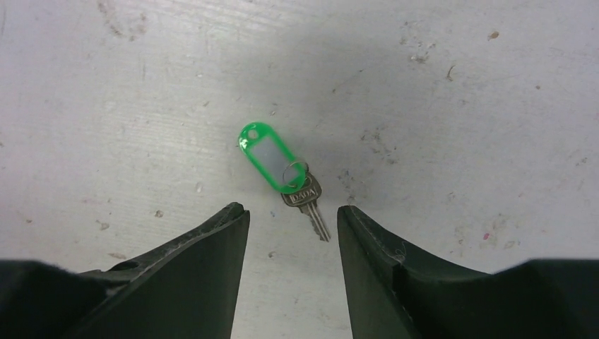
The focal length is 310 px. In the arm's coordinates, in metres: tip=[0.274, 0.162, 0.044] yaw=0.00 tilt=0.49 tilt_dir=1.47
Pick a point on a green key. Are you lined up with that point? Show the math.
Green key: at (280, 166)
Where the gripper would land: (288, 174)
Offset right in the picture ≈ -0.005 m
Offset up in the picture ≈ 0.005 m
Picture right, in the arm's axes = (cos(yaw), sin(yaw)) = (cos(0.00), sin(0.00)) = (1.000, 0.000)
Picture up, in the arm's axes = (-sin(yaw), cos(yaw)) = (0.000, 1.000)
Move = offset right * picture right + offset up * picture up = -0.005 * (1.000, 0.000) + 0.005 * (0.000, 1.000) = (-0.005, 0.005) m
Target = tip + move = (0.274, 0.162) + (-0.005, 0.005) = (0.269, 0.167) m
Distance to move = sqrt((-0.005)^2 + 0.005^2) = 0.007 m
Lined up (within 0.02 m)? 0.007 < 0.02, so yes
